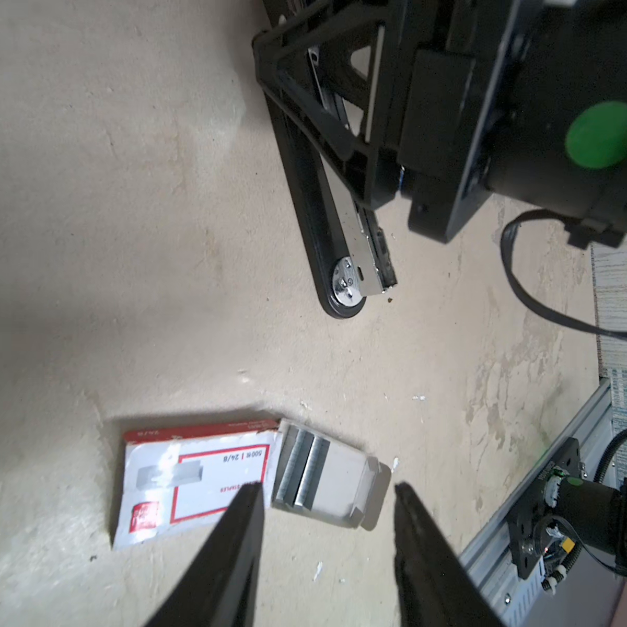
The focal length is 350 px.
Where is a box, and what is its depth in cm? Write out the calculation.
Pixel: (187, 468)
Opposite edges: (122, 489), (273, 476)
Apparent span = sqrt((273 - 122)**2 + (489 - 476)**2) = 152 px
True span ~ 6.6 cm
Distance = focal length * true span / apparent span = 350 * 6.6 / 152 = 15.2 cm
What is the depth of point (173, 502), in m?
0.146
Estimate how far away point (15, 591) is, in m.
0.124
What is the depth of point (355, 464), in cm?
21.9
